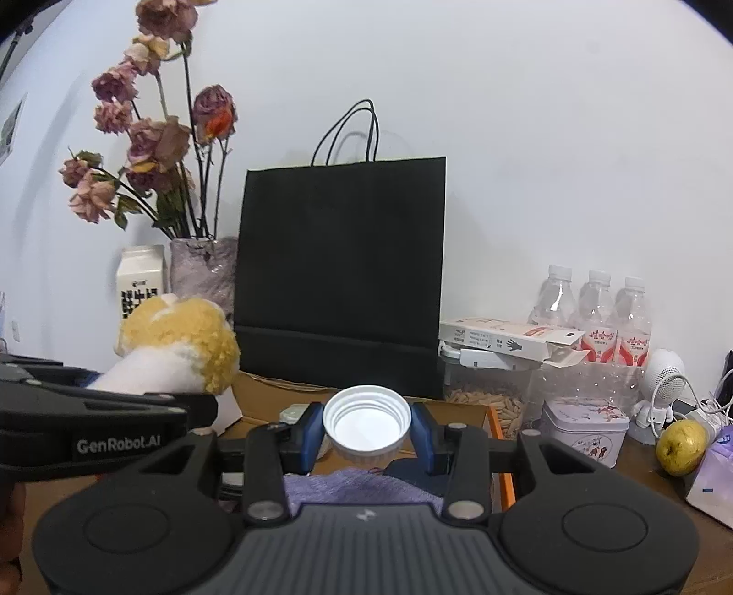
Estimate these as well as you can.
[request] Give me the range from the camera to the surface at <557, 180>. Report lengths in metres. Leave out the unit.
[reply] 0.38
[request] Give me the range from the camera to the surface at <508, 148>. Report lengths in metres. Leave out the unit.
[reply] 0.39
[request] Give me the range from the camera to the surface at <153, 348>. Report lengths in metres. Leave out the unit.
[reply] 0.15
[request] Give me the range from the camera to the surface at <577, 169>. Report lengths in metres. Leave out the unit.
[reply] 0.37
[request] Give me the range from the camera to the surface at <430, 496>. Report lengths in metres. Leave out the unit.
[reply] 0.23
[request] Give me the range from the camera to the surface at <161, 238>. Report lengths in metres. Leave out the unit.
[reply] 0.55
